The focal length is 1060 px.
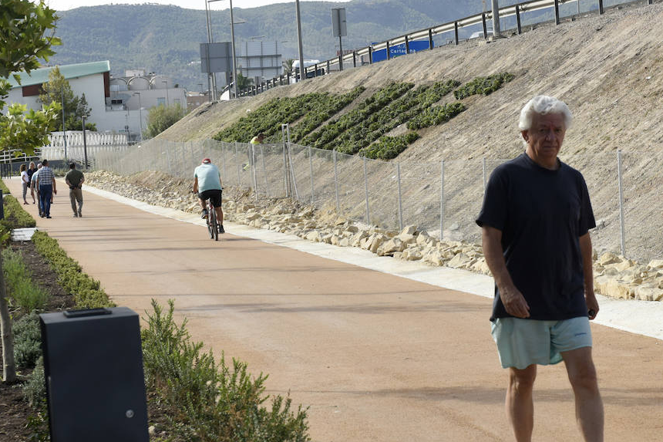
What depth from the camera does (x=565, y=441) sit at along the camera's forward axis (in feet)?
21.3

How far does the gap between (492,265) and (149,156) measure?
53743mm

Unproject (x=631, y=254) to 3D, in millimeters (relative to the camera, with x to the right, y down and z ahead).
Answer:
(4596, 507, 16193)

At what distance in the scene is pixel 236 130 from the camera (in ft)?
184

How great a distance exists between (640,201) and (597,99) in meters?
9.11

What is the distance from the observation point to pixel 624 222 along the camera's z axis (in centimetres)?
1648

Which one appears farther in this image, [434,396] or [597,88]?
[597,88]

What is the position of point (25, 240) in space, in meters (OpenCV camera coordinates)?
(-6.98, 0.44, 24.27)

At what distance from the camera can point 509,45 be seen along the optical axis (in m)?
37.3

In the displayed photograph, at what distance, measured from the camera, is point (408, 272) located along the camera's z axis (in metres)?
16.9

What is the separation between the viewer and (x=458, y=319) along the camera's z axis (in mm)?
11804

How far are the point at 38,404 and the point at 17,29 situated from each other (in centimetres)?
326

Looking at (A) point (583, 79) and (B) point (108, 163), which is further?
(B) point (108, 163)

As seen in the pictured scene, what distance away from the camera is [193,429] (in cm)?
634

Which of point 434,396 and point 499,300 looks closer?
point 499,300

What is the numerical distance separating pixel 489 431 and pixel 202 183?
56.5ft

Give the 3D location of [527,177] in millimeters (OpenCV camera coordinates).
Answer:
(984, -220, 5312)

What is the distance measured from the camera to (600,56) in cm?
3016

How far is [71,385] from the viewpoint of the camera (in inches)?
149

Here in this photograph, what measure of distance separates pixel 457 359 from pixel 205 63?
69.9m

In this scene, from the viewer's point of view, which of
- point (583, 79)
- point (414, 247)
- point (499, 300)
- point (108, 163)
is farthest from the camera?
point (108, 163)

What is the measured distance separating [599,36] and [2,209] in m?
18.1

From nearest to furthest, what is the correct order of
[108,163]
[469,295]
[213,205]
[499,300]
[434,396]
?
[499,300] < [434,396] < [469,295] < [213,205] < [108,163]
